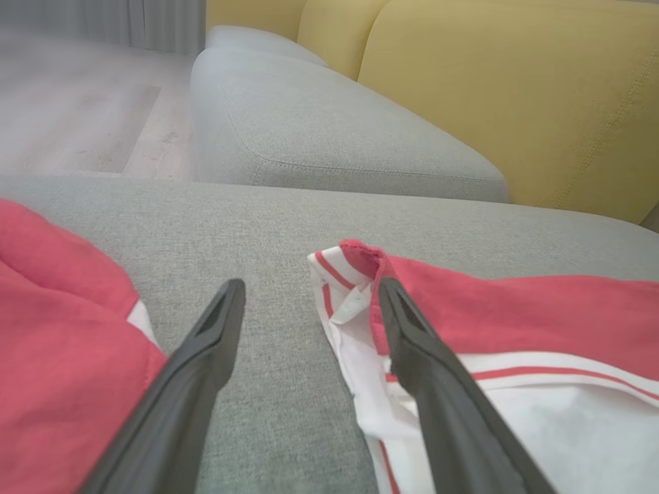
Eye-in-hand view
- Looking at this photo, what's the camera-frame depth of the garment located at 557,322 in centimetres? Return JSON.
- {"estimate_cm": 16.9}
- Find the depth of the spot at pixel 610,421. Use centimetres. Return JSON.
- {"estimate_cm": 13.3}
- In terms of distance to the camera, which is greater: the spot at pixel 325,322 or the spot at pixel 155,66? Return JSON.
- {"estimate": "spot at pixel 155,66"}
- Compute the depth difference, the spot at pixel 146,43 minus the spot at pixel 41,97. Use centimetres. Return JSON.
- {"estimate_cm": 144.1}
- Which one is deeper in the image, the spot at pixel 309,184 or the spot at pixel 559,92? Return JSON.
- {"estimate": "spot at pixel 559,92"}
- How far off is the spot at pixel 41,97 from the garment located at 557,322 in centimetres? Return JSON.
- {"estimate_cm": 195.8}
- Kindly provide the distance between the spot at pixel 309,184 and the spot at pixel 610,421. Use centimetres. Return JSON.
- {"estimate_cm": 41.8}
